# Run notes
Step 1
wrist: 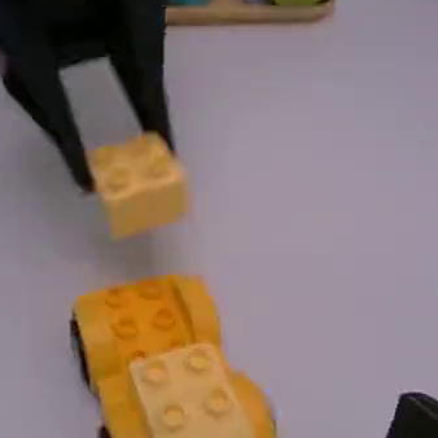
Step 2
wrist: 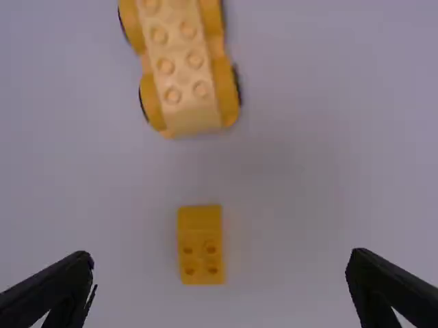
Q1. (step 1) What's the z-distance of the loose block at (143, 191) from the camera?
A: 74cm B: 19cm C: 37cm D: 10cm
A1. B

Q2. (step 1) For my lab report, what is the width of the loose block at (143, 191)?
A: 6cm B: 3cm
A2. B

